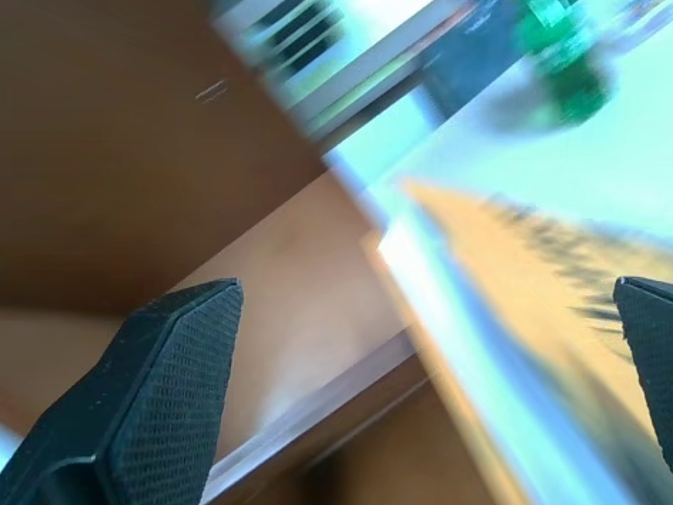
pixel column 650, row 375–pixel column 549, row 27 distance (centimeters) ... 51.5
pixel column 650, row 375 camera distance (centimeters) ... 9.1
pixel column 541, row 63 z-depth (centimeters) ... 56.0
